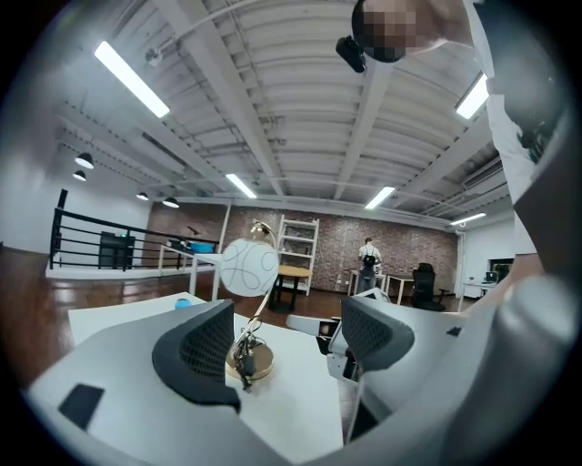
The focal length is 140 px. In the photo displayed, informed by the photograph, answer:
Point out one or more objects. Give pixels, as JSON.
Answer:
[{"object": "lamp", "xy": [250, 267]}]

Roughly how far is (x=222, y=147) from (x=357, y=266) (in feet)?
15.70

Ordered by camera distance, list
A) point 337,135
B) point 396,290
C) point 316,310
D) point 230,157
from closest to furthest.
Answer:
point 337,135 < point 316,310 < point 230,157 < point 396,290

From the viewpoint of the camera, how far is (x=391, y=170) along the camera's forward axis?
2.42 meters

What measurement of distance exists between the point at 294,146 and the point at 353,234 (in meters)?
3.07

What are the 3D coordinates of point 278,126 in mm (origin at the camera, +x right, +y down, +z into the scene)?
(-158, -1707, 1960)

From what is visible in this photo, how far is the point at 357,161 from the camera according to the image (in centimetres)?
245.6

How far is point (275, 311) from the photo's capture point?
7.226ft

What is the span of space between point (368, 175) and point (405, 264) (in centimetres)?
319.4

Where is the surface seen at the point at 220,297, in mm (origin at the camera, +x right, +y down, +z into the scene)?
(-1296, 1286, 2323)

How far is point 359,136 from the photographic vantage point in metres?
1.53

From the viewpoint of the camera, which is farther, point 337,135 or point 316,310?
point 316,310

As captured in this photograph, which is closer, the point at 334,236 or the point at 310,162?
the point at 310,162

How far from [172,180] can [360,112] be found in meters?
5.31

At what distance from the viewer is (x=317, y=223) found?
363.5 centimetres

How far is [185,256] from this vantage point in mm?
3227

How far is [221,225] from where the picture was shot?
188.00 inches

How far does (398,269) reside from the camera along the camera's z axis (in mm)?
3638
